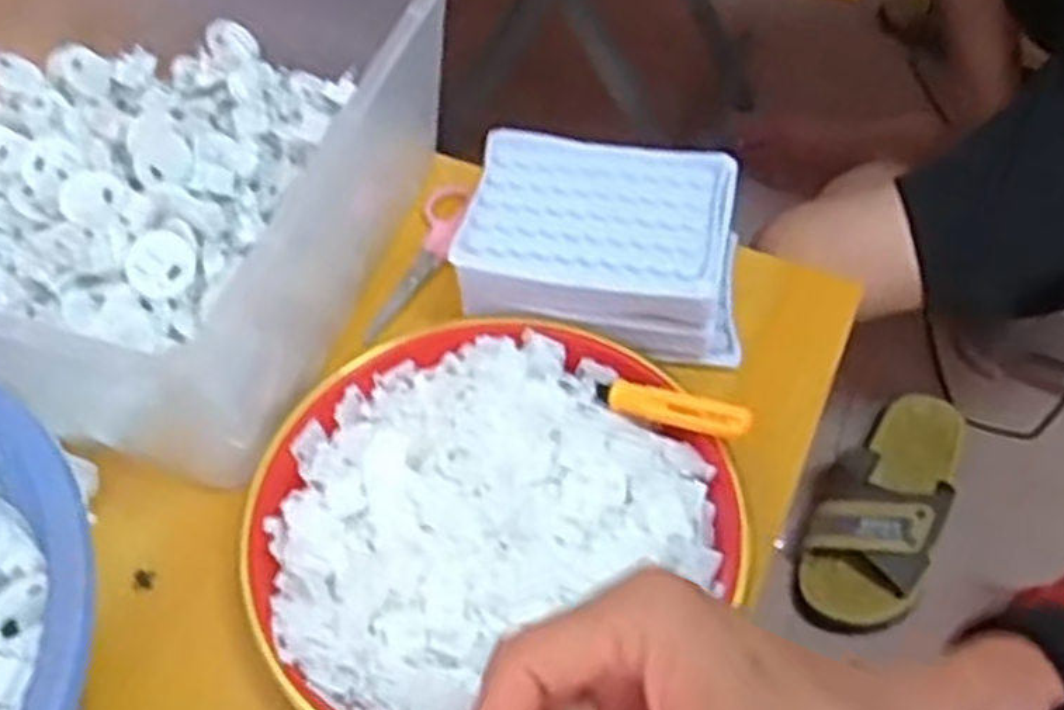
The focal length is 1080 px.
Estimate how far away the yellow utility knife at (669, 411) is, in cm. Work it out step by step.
Edge pixels: (605, 394), (751, 426)
True size across the view ≈ 7.0 cm
Size in pixels = √((751 − 605)² + (426 − 394)²) = 149 px
Distance from the camera = focal length × true size ÷ size in pixels = 1080 × 7.0 ÷ 149 = 50.7 cm
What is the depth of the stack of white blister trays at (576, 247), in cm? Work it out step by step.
Edge pixels: (450, 247), (737, 247)
True size across the view ≈ 15.0 cm
Size in pixels = 737 − 450 = 287 px
Distance from the camera = focal length × true size ÷ size in pixels = 1080 × 15.0 ÷ 287 = 56.4 cm
